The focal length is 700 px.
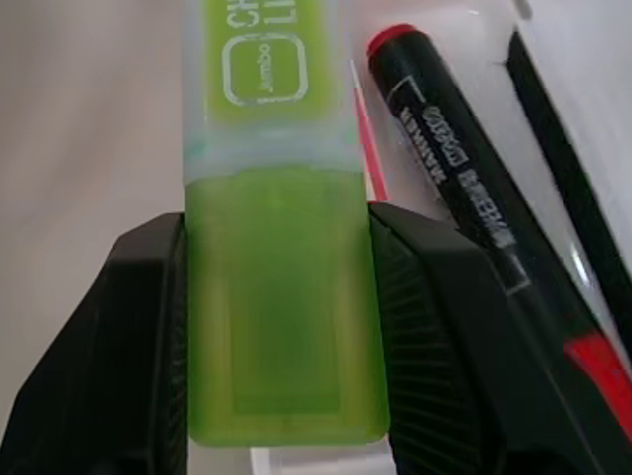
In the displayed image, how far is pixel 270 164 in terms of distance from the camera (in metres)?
0.095

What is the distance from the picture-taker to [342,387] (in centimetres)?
8.8

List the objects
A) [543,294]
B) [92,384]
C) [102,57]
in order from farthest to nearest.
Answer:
[102,57] → [543,294] → [92,384]

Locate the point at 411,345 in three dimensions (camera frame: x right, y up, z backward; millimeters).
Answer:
(10, -12, -80)

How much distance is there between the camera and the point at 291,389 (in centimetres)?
8.8

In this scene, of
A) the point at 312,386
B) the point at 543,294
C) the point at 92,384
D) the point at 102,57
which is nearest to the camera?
the point at 92,384

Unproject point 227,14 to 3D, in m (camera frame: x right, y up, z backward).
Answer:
(-0.013, 0.033, -0.101)

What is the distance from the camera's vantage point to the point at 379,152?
19.1 cm

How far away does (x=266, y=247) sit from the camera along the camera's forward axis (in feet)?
0.301

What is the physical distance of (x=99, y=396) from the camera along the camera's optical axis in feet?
0.201

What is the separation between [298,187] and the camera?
3.71 inches

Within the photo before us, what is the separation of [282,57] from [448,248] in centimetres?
3.8

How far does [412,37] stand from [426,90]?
0.059 feet

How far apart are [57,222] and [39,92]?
4.6 centimetres

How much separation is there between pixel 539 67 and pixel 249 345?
0.429 ft

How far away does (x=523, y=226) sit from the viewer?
16.4 centimetres

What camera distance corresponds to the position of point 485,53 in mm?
201

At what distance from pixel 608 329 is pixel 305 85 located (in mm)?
108

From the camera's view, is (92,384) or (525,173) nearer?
(92,384)

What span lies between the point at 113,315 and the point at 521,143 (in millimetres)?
146

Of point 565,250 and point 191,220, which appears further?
point 565,250

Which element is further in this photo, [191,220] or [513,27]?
[513,27]

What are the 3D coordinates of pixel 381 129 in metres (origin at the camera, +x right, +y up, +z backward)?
(0.018, 0.030, -0.192)
